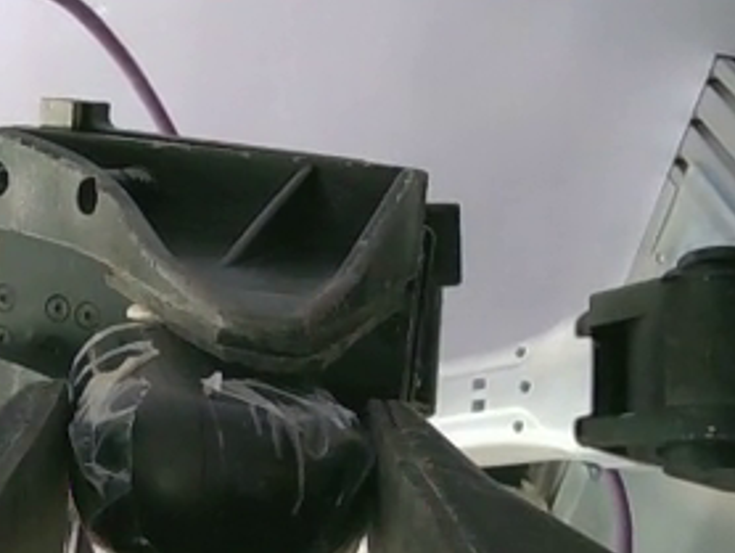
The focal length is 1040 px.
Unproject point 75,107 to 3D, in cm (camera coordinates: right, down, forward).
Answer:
(-6.5, -3.7, 22.4)

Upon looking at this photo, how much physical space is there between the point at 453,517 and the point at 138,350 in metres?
0.059

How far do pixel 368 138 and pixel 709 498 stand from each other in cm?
31.1

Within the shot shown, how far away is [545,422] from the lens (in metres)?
0.453

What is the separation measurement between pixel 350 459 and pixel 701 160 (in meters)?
0.620

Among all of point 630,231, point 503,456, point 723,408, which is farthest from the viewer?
point 630,231

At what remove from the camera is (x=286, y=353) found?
0.135m

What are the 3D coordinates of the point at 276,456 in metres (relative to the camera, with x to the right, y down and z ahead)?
(-0.011, 0.021, 0.123)

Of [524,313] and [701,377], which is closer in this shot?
[701,377]

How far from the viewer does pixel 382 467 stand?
5.10 inches

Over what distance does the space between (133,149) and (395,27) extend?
0.485 m

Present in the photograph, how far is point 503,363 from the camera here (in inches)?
18.81

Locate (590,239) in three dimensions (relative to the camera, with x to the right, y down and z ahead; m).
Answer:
(0.159, -0.026, 0.774)

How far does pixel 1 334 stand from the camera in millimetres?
231

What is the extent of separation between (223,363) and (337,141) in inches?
22.90

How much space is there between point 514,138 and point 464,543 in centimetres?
65.1

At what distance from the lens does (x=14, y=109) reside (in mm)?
676

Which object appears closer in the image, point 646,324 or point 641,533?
point 646,324

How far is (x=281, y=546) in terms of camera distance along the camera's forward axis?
12.3cm

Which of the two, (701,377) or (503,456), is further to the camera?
(503,456)

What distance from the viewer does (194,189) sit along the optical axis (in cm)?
20.7

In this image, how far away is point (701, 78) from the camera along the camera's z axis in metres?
0.712

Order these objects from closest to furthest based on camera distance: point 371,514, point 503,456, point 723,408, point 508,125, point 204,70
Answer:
1. point 371,514
2. point 723,408
3. point 503,456
4. point 204,70
5. point 508,125
